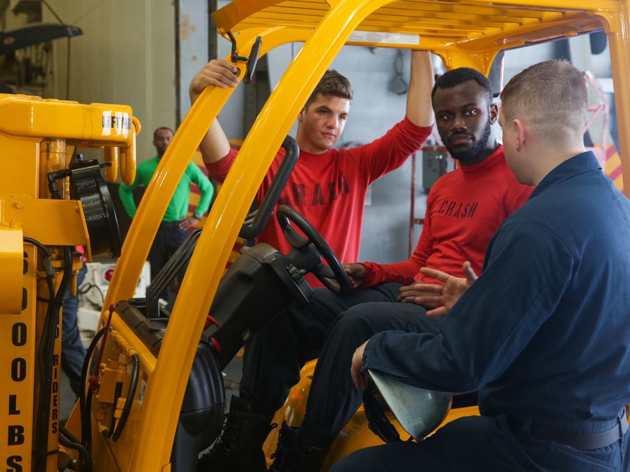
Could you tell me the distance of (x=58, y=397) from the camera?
2093 millimetres

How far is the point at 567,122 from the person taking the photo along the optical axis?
1739 millimetres

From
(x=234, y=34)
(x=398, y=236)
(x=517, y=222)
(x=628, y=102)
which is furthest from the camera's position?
(x=398, y=236)

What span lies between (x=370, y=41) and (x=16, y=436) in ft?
6.42

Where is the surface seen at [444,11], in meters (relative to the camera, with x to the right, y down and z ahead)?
(0.46, -0.80, 2.48)

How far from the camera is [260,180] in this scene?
1849mm

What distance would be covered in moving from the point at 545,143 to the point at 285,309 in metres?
1.17

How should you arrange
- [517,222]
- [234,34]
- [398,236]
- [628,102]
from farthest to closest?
[398,236]
[234,34]
[628,102]
[517,222]

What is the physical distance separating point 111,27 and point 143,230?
8778 millimetres

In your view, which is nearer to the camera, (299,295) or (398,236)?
(299,295)

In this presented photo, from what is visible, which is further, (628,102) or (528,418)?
(628,102)

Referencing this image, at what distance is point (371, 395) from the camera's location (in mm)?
1968

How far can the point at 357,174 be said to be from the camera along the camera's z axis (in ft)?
10.9

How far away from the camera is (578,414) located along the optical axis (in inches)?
64.1

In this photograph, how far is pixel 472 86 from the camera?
2.64 meters

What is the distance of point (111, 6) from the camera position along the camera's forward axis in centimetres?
1047

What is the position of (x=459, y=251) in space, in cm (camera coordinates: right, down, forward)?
(54, 6, 259)

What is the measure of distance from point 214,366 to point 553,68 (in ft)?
4.14

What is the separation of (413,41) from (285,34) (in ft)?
1.82

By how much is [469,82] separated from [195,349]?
4.90ft

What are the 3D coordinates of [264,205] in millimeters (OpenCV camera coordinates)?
(-146, -90, 2035)

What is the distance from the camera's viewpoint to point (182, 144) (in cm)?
265

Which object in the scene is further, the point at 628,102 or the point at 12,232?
the point at 628,102
